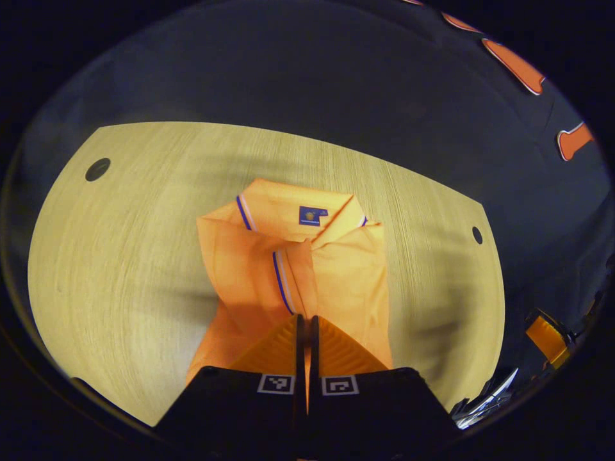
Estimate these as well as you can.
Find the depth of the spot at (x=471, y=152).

Approx. 27.7 centimeters.

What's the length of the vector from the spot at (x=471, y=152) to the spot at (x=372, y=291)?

Approx. 35.7 centimeters.

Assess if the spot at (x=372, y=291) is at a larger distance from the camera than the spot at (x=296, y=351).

Yes.

